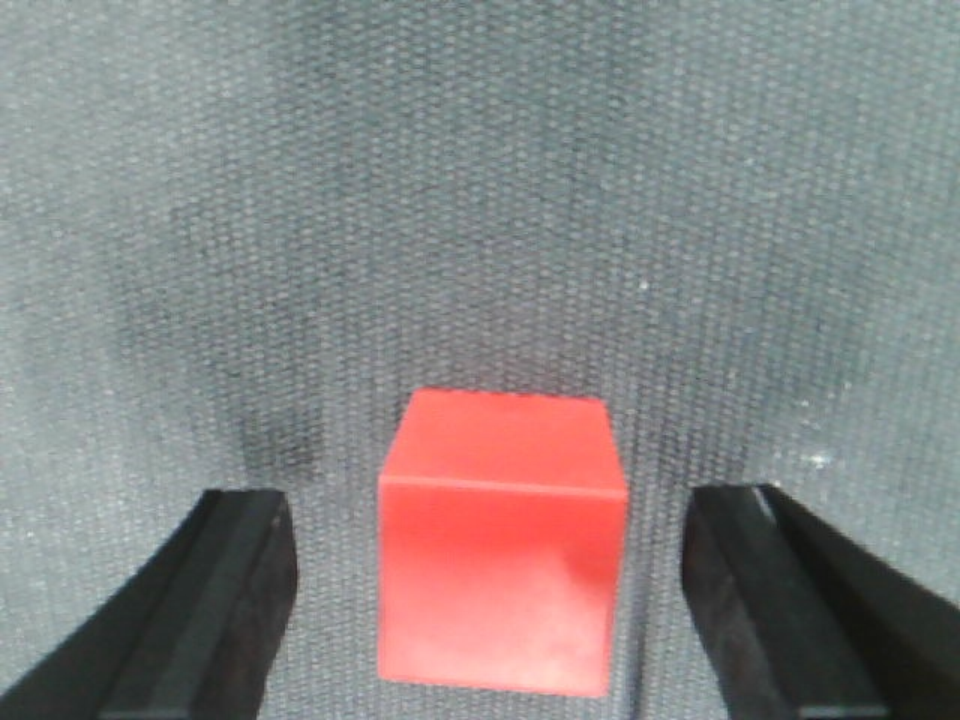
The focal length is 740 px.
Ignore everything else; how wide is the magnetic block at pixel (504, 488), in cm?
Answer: 3.3
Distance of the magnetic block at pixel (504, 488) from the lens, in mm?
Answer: 98
